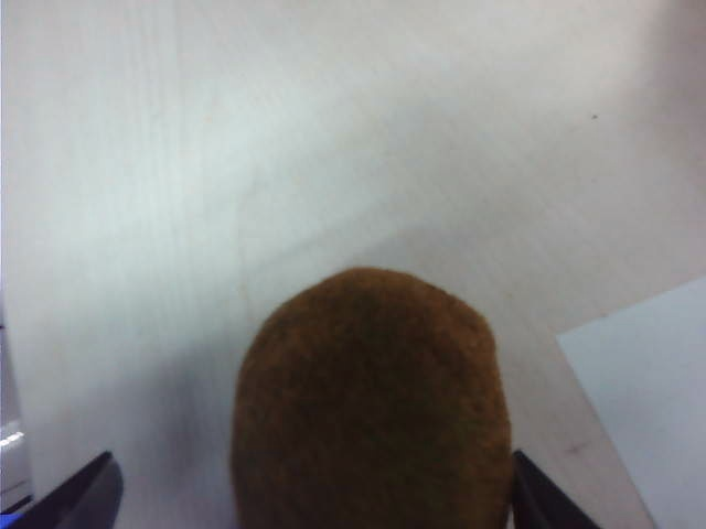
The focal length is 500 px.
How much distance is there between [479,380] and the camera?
0.10 m

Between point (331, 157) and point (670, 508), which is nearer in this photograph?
point (670, 508)

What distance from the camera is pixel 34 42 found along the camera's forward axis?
204 millimetres

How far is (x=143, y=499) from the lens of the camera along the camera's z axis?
13.5 cm

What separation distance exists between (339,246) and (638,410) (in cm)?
8.9

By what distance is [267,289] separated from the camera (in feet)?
0.49

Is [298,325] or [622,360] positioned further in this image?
[622,360]

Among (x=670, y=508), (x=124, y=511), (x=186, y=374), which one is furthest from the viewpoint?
(x=186, y=374)

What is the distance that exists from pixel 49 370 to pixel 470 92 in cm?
15.7

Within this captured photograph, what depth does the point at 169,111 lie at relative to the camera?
180mm

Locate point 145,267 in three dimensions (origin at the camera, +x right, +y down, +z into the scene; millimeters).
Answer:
(-68, 1, 159)

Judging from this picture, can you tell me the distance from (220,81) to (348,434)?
0.460ft

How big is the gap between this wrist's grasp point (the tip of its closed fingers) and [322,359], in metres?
0.02

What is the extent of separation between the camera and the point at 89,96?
18.9cm

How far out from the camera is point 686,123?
14.6 centimetres

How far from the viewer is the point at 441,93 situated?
16.4 centimetres

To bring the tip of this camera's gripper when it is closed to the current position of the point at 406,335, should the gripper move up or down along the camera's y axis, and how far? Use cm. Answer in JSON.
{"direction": "up", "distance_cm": 2.3}

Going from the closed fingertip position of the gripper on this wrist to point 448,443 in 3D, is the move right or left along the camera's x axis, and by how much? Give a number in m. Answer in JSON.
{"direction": "right", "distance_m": 0.025}

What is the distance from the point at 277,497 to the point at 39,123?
17.1cm

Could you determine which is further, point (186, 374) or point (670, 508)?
point (186, 374)

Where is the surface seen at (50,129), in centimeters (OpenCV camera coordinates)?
(-11.4, -4.9, 18.6)

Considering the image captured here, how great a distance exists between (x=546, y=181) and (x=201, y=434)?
122 mm

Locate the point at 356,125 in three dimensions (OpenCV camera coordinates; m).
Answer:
(-0.001, -0.045, 0.165)

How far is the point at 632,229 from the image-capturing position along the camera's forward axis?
138 mm

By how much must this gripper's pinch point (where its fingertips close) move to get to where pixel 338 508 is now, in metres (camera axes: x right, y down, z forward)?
(0.005, 0.005, -0.009)

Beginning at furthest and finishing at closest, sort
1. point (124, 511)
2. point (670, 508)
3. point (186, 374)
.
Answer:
point (186, 374) > point (670, 508) > point (124, 511)

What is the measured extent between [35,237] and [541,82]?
17.4 centimetres
